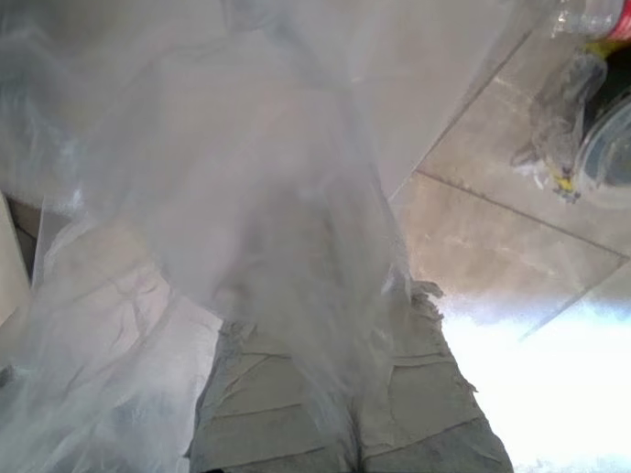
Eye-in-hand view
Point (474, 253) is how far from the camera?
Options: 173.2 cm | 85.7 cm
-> 85.7 cm
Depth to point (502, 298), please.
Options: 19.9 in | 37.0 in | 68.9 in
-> 37.0 in
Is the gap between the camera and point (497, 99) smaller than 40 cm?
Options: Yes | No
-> No
